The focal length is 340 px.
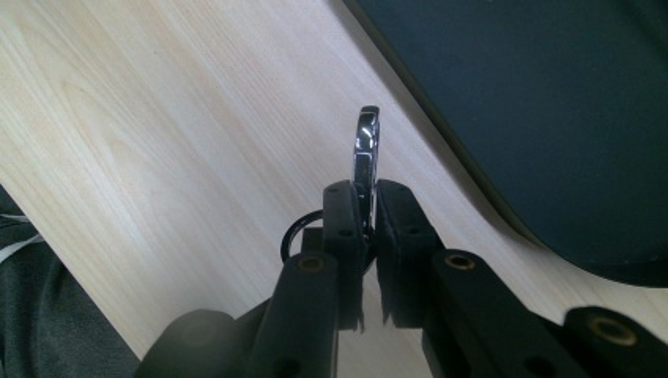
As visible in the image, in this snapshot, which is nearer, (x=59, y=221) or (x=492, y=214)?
(x=492, y=214)

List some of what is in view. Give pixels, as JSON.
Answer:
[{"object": "dark ring", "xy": [293, 232]}]

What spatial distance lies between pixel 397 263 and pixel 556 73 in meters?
0.15

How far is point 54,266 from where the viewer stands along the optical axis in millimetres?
284

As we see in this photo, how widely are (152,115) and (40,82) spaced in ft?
0.23

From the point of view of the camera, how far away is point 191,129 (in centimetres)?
19.1

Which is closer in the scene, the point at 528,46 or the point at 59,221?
the point at 528,46

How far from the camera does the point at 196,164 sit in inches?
7.56

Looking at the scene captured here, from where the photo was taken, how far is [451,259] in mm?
73

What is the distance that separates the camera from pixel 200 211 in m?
0.19

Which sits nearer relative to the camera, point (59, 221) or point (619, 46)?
point (619, 46)

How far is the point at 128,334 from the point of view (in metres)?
0.20

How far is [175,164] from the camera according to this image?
19.3 cm

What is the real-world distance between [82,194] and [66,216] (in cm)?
1.7

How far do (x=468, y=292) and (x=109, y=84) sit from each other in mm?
215

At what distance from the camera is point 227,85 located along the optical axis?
0.614ft

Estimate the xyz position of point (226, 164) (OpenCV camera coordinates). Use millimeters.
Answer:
(-60, -13, 191)

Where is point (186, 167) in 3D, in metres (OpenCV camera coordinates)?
(-0.083, -0.012, 0.193)
